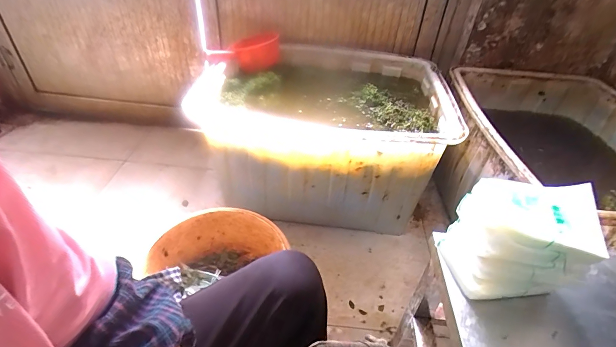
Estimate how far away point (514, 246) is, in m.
0.42
